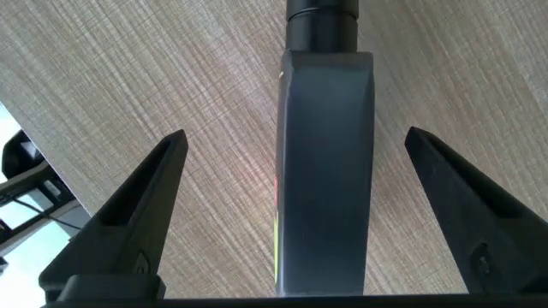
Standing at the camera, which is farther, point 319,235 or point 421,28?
point 421,28

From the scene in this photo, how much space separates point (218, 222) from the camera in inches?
6.49

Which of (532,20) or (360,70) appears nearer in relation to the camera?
(360,70)

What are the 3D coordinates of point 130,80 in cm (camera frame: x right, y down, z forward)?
(-7.9, -4.0, 15.5)

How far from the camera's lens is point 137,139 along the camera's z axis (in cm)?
15.9

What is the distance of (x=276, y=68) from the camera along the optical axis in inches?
6.03

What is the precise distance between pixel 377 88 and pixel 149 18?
12.9 cm

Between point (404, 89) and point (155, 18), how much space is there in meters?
0.141

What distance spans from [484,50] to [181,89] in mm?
166

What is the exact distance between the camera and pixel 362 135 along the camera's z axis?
96 mm

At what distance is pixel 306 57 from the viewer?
0.096 meters

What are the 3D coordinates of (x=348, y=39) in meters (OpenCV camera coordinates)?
(0.029, -0.044, 0.110)

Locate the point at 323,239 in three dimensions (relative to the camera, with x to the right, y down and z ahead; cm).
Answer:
(1.8, 3.1, 10.1)

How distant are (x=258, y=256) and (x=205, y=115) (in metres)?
0.088

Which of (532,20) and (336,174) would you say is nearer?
(336,174)

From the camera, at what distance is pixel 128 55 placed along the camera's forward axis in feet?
0.501

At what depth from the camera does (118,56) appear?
0.502 feet

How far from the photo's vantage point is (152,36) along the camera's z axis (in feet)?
0.497

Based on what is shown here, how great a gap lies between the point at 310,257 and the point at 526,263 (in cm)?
6.0

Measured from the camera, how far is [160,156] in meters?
0.103

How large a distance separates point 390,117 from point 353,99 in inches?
2.87
